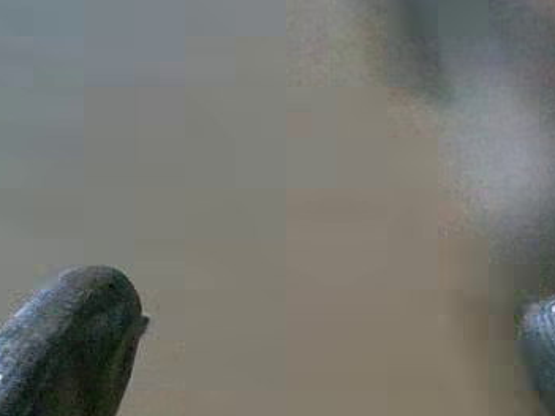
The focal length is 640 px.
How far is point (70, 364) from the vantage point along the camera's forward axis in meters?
0.07

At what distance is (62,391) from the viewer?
7.2 cm

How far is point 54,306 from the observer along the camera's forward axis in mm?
81

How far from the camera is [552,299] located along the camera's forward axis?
9.4cm
